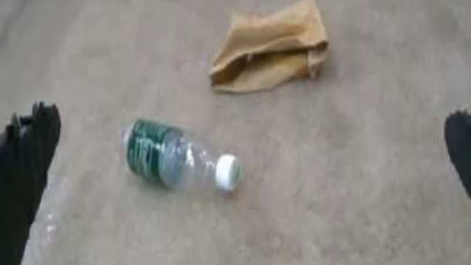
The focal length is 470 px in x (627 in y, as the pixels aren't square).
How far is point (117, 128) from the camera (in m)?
0.747
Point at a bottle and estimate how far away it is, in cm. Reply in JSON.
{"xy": [171, 158], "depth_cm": 59.8}
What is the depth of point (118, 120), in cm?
75.7
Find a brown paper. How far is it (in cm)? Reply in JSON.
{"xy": [274, 49], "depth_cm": 68.2}
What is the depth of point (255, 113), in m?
0.681
